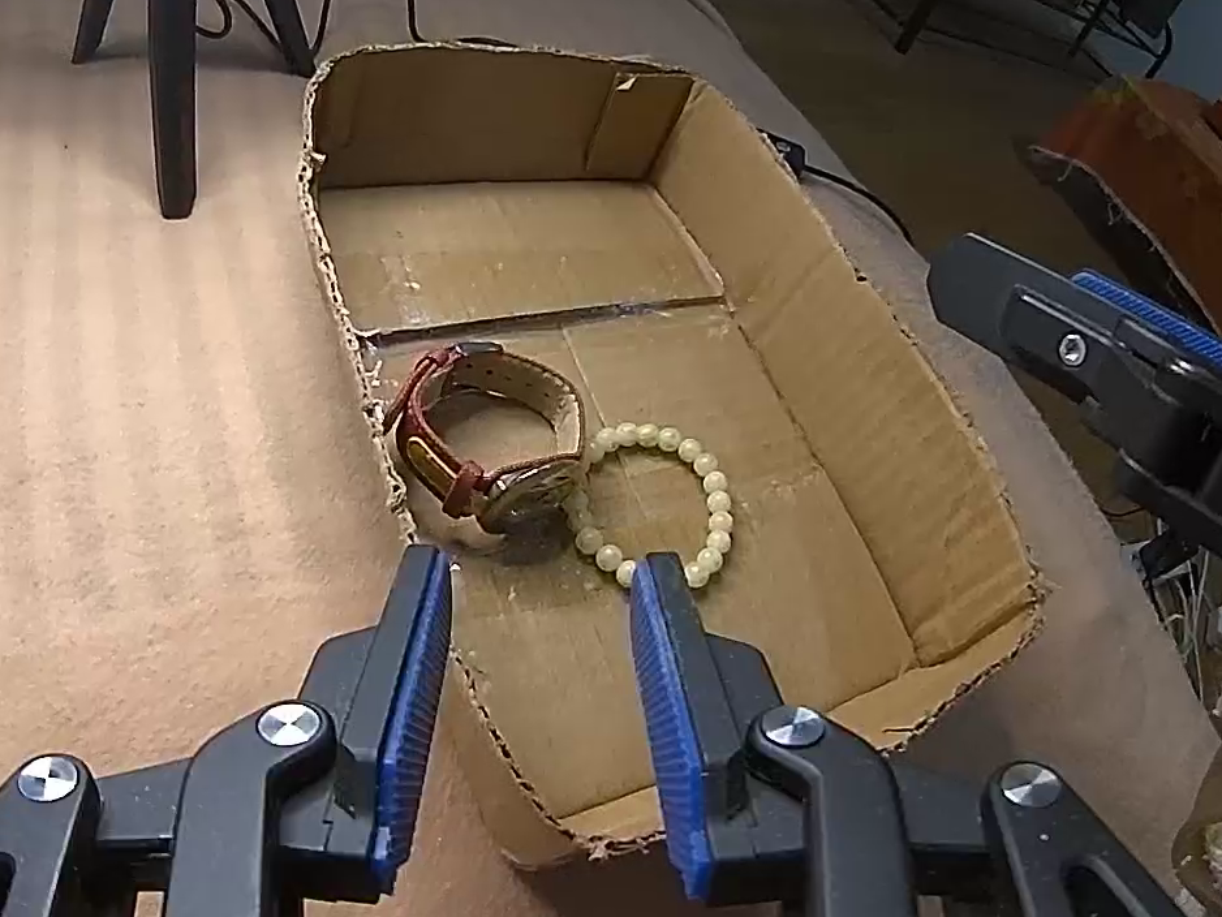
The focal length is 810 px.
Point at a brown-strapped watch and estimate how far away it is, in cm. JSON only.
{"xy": [499, 496], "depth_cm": 21.2}
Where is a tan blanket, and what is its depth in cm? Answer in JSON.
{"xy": [50, 414], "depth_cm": 21.8}
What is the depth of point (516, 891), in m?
0.173
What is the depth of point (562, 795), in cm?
18.7
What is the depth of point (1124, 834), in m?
0.217
